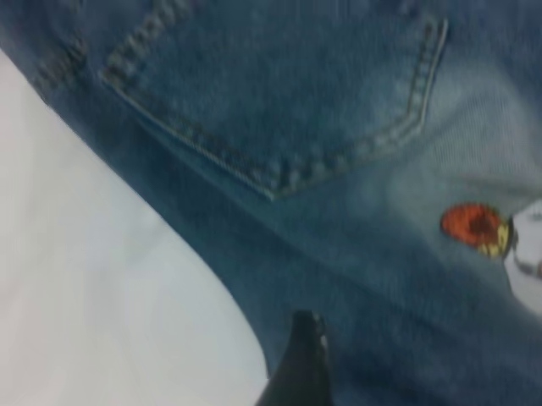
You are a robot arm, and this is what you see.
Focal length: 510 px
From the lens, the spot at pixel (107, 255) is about 26 centimetres away.
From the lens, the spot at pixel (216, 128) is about 23 centimetres away.
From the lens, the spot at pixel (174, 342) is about 25 centimetres away.
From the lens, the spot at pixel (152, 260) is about 26 centimetres away.
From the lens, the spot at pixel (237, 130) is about 22 centimetres away.
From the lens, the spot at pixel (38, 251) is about 27 centimetres away.
